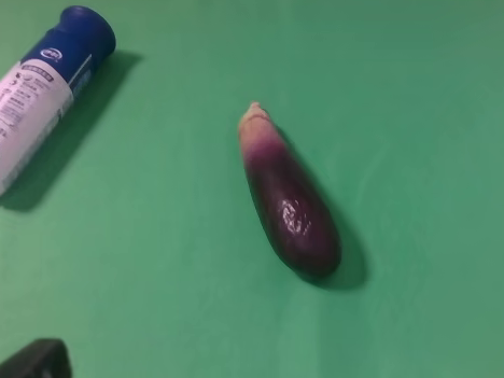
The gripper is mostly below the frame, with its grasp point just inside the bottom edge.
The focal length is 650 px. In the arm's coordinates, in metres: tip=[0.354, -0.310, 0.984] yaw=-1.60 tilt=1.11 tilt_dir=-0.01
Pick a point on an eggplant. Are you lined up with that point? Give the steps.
Eggplant: pixel (290, 199)
Going straight down, the gripper lands: below the picture
Error right in the picture ≈ -0.013 m
Error up in the picture ≈ 0.207 m
Picture right, in the arm's axes = (cos(yaw), sin(yaw)) = (cos(-1.60), sin(-1.60)) = (-0.029, -1.000)
Picture up, in the arm's axes = (-sin(yaw), cos(yaw)) = (1.000, -0.029)
Move = error right × picture right + error up × picture up = -0.013 × (-0.029, -1.000) + 0.207 × (1.000, -0.029) = (0.207, 0.007) m
New position = tip + move = (0.354, -0.310) + (0.207, 0.007) = (0.561, -0.303) m
Length of the move = √(0.207² + 0.007²) = 0.207 m
Lined up (within 0.02 m)? 0.207 ≥ 0.02, so no
